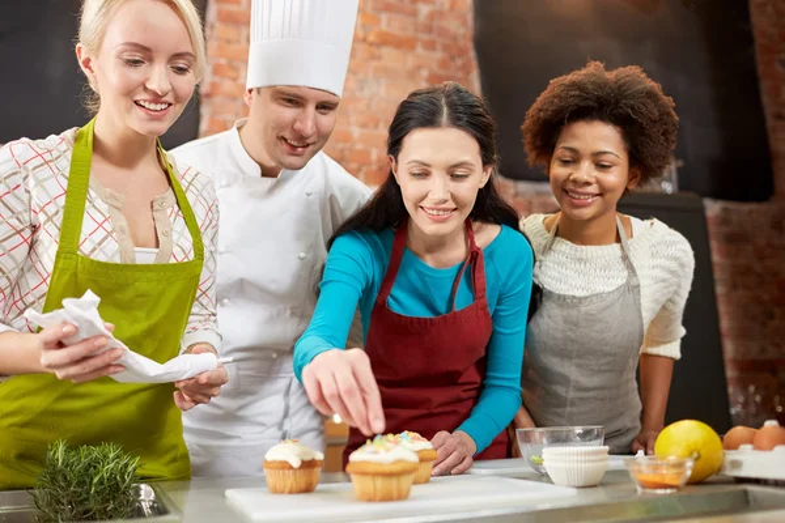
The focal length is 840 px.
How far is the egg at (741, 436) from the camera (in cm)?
152.3
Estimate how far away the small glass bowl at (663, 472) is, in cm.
131.5
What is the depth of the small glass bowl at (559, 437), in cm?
151.7
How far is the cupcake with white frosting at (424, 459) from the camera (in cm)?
139.3
